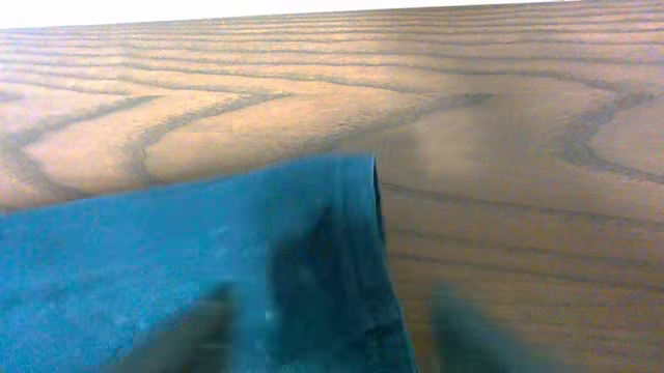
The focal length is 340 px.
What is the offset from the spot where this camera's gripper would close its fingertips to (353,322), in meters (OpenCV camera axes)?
(0.011, 0.028, 0.059)

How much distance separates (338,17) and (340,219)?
0.435 feet

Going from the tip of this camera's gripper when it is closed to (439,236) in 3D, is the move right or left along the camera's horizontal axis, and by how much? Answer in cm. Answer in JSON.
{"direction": "right", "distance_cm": 5.3}

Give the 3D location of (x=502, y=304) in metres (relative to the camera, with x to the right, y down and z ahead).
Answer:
(0.077, 0.053, 0.147)

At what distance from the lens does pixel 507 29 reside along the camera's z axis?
19.3cm

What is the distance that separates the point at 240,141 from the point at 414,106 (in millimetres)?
101

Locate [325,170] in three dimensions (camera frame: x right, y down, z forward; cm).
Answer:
(-0.2, -0.8, 17.9)

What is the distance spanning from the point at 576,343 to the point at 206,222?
0.590ft

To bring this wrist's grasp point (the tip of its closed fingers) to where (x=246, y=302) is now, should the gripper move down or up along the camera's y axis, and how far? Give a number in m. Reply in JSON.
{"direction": "down", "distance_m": 0.023}

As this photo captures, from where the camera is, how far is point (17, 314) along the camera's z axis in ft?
0.59

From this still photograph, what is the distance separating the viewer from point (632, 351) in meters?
0.14

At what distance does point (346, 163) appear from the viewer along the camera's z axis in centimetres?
17.8

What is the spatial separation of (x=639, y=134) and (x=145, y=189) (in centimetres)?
26.1

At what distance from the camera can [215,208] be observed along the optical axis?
184 mm

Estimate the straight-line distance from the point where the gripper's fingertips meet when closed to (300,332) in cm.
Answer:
7.2

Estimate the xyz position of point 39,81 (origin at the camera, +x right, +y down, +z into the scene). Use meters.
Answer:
(-0.206, -0.074, 0.237)

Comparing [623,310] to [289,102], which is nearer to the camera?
[623,310]

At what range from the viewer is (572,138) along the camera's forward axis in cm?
16.7

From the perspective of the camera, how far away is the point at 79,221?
0.19 meters

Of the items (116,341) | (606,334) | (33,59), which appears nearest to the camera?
(606,334)

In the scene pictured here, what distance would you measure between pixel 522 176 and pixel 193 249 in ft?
0.56

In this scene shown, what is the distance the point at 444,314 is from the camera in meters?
0.09

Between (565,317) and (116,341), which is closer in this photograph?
(565,317)

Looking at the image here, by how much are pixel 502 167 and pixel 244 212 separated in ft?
0.44

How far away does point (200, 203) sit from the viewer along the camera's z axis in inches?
7.30

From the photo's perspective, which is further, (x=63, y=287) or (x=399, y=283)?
(x=63, y=287)

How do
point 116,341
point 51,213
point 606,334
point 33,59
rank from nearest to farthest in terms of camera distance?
point 606,334 < point 116,341 < point 51,213 < point 33,59
